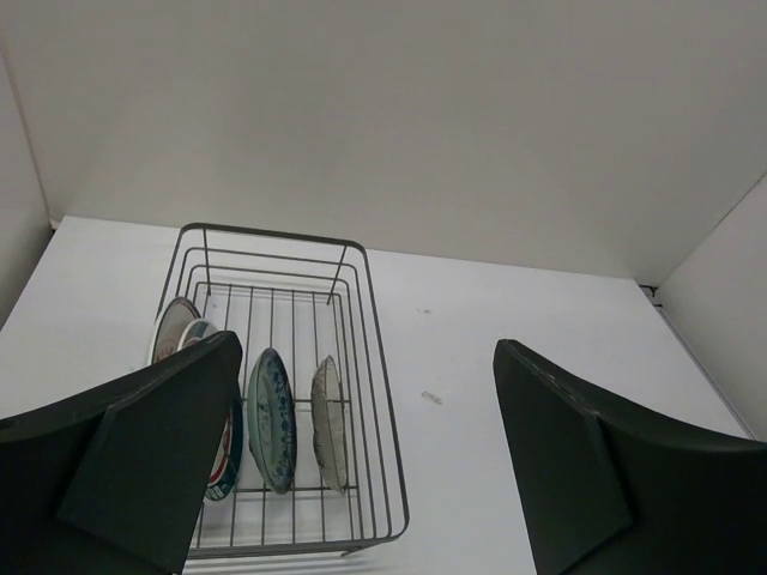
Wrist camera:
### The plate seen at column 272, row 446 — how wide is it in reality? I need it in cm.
Around 4.5 cm across.

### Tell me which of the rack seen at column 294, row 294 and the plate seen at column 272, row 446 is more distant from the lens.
Probably the rack.

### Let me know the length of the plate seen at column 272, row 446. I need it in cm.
Roughly 13.0 cm at its longest.

